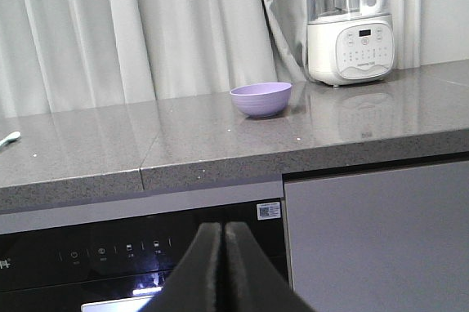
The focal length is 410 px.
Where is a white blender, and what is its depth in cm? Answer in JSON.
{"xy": [350, 37], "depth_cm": 102.0}
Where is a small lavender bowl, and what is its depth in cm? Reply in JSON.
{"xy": [265, 99], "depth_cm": 82.5}
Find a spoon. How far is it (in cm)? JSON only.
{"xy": [15, 135], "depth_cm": 95.7}
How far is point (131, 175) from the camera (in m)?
0.65
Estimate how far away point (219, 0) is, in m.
1.21
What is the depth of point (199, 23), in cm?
121.8
